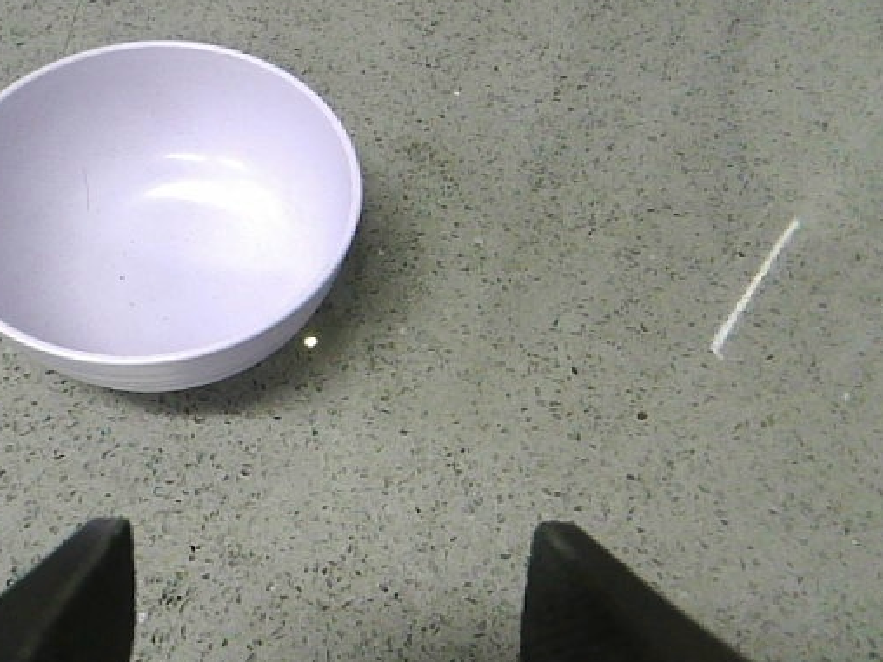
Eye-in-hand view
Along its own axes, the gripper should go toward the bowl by 0.069 meters to the left and 0.010 meters up.
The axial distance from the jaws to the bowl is 0.224 meters.
